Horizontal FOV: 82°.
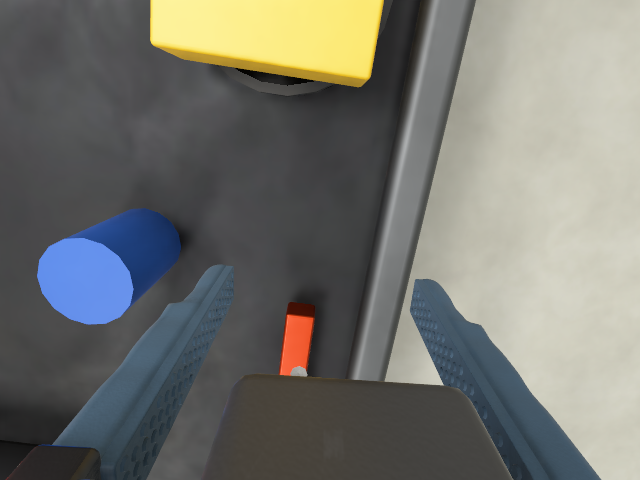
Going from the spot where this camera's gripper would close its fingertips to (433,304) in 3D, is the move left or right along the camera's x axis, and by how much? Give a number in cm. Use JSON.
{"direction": "right", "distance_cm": 4.2}

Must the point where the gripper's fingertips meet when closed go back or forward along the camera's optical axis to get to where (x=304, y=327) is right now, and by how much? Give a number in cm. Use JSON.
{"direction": "forward", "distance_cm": 5.7}

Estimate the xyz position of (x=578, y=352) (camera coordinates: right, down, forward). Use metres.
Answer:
(0.866, 0.377, 1.230)

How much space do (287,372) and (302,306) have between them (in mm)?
43

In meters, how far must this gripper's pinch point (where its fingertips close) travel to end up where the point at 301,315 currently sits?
0.062

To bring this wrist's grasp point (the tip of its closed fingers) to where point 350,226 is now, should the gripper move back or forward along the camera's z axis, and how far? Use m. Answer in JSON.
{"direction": "forward", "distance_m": 0.056}

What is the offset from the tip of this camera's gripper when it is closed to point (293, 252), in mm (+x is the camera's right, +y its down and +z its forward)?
(-18, -14, 61)

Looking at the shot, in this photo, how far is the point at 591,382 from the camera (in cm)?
126.6

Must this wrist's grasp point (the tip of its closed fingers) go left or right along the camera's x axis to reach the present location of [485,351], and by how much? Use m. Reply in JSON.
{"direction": "right", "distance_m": 0.049}

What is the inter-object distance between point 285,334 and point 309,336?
1.5cm

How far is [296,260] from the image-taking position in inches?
9.05

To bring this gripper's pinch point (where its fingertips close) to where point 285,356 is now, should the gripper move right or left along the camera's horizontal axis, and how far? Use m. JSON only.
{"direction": "left", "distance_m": 0.023}

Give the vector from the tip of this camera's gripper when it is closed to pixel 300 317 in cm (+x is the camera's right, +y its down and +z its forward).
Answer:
(-1.3, 2.5, 5.5)

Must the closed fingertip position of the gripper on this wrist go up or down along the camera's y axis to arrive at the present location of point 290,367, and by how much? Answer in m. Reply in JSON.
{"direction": "down", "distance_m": 0.059}

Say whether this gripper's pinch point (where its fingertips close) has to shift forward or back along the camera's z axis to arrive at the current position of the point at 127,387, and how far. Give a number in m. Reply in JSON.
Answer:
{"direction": "back", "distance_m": 0.080}

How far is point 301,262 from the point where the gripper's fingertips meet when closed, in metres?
0.065

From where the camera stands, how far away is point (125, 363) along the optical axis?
0.315 ft

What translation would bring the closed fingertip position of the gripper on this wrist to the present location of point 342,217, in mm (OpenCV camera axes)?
(12, -36, 54)

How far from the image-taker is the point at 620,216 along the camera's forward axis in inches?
42.84
